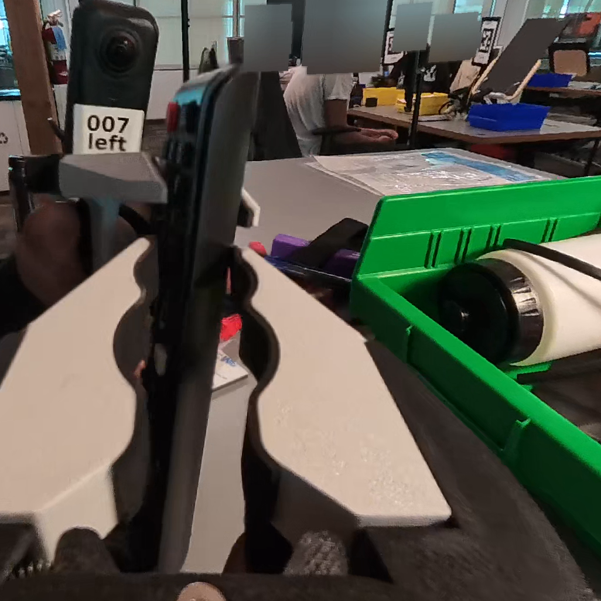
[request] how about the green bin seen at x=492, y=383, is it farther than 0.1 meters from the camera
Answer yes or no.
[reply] Yes.
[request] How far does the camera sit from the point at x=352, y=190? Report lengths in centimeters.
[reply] Maybe 70.2 centimeters.
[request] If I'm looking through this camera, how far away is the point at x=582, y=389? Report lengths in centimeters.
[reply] Roughly 32.5 centimeters from the viewpoint.
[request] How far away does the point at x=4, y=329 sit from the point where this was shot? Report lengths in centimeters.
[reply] Depth: 25.9 centimeters.
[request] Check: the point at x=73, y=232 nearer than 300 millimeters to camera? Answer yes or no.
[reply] Yes.
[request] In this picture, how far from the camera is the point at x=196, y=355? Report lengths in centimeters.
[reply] That's 13.5 centimeters.
